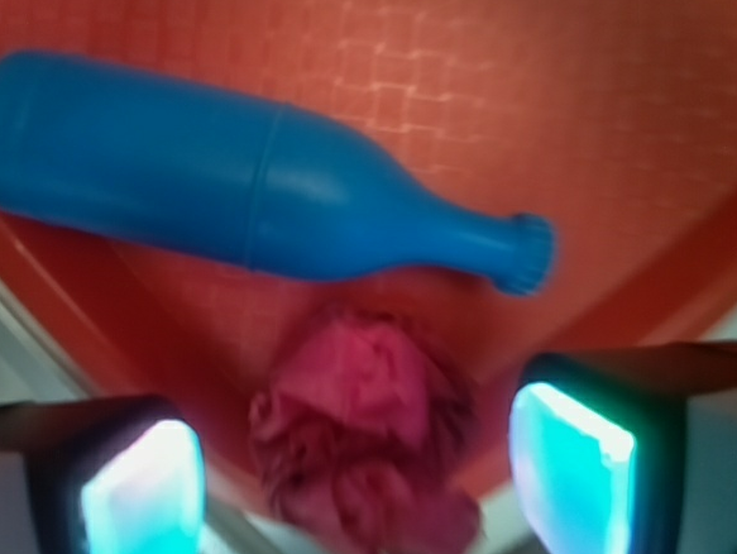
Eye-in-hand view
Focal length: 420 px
What's the z-distance of the surface at (631, 81) from the camera? No need to be exact.
0.10 m
The surface at (33, 314) is how far from the camera? No need to be exact.
0.08 m
If I'm looking through this camera, how far away is the surface at (244, 433)? No need to be exact.
0.10 m
quick q: the surface at (700, 291) farther from cam than the surface at (121, 148)?
yes
Straight-line distance, the surface at (33, 314) to the surface at (700, 291)? No need to be exact.
0.15 m
Compute the depth of the surface at (348, 268) in camera coordinates. No need to be exact.
0.07 m
i need the depth for the surface at (472, 103)
No need to be exact.
0.10 m
